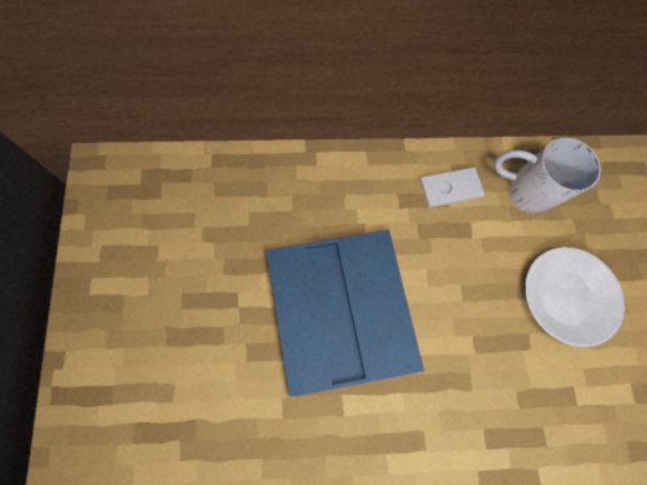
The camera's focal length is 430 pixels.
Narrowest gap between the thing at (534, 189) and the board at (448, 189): 2.7 cm
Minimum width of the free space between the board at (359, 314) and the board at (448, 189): 7.7 cm
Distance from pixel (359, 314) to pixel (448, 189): 24.4 cm
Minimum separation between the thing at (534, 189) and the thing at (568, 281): 6.1 cm
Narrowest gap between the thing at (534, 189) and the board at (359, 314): 18.6 cm
